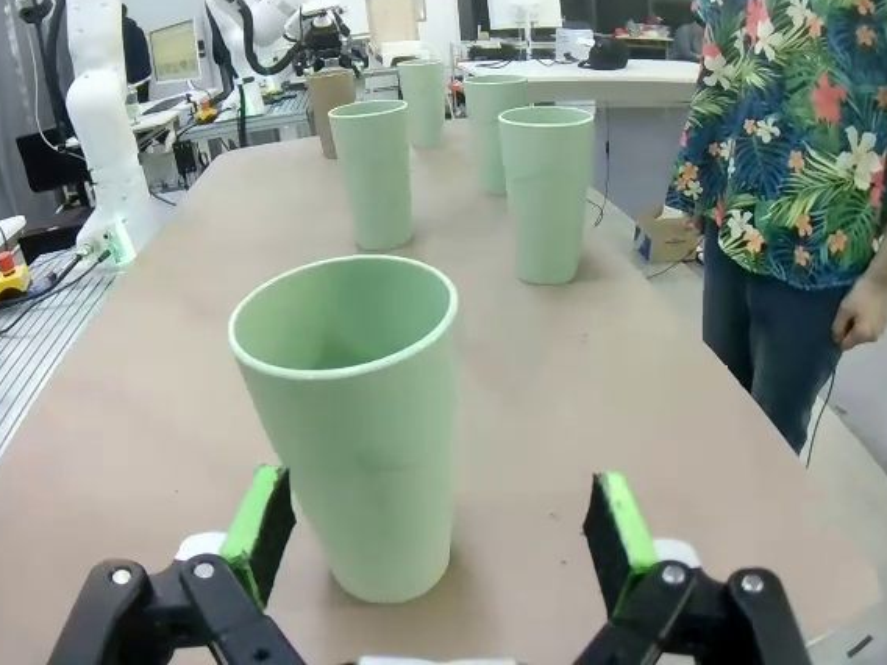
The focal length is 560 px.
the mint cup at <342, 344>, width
around 7.5 cm

